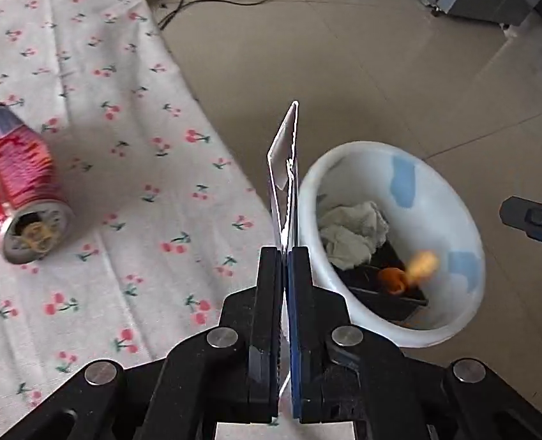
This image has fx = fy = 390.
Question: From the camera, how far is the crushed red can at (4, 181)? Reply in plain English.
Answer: Seen from the camera, the crushed red can at (4, 181) lies at a depth of 17.9 cm.

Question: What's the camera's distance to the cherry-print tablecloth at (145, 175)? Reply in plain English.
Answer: The photo places the cherry-print tablecloth at (145, 175) at a depth of 24.6 cm.

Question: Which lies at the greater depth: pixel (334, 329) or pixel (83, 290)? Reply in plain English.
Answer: Seen from the camera, of pixel (334, 329) and pixel (83, 290) the further one is pixel (83, 290).

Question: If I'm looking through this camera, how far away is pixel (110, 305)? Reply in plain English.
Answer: From where the picture was taken, pixel (110, 305) is about 20.1 cm away.

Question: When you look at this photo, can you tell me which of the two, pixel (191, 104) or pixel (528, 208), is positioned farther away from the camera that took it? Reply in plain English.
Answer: Of pixel (191, 104) and pixel (528, 208), the more remote from the camera is pixel (191, 104).

